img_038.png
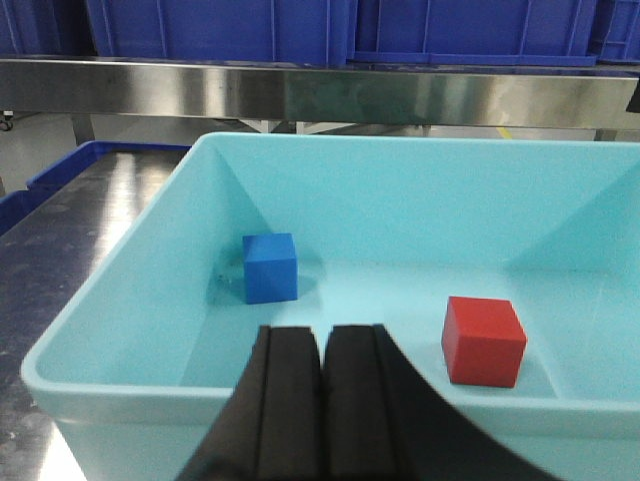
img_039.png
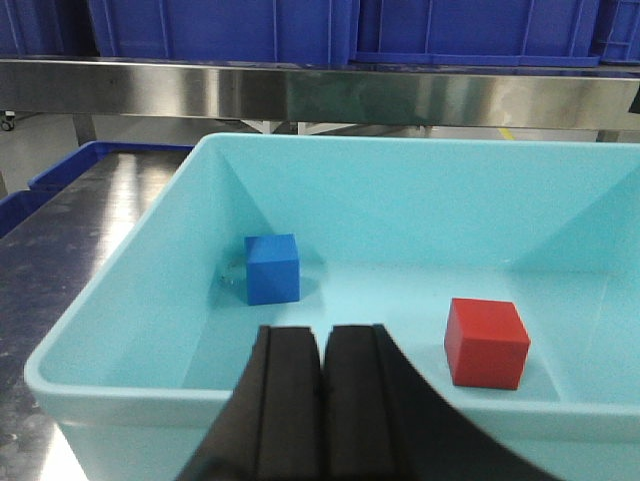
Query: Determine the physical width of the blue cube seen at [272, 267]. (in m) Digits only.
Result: 0.03
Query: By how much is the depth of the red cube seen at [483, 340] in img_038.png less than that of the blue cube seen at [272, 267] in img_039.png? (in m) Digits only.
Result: 0.07
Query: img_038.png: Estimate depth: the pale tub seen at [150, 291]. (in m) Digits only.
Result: 0.24
